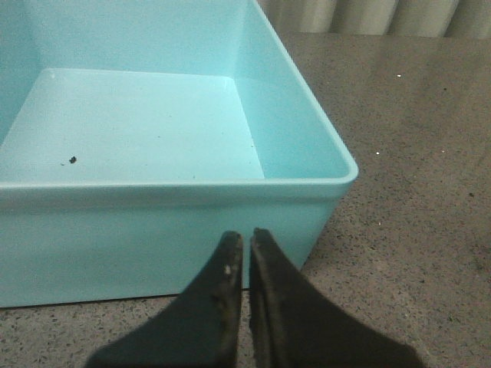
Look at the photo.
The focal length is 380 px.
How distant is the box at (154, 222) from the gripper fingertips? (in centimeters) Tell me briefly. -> 7.8cm away.
